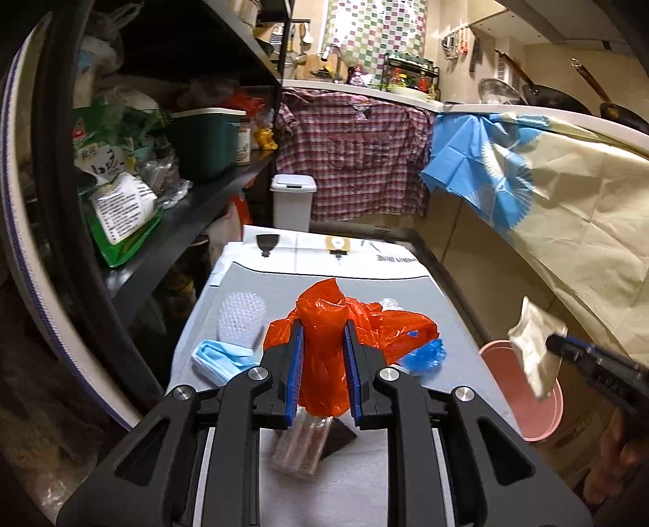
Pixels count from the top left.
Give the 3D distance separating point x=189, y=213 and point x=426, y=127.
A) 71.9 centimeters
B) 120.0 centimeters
B) 120.0 centimeters
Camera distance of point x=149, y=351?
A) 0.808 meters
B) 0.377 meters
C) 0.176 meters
B) 0.377 meters
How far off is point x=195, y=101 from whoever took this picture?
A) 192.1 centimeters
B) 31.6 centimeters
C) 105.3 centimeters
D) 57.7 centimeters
D) 57.7 centimeters
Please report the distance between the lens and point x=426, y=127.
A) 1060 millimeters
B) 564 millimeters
A) 1060 millimeters
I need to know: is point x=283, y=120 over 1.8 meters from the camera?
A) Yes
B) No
B) No
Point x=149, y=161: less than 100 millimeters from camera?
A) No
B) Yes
A) No
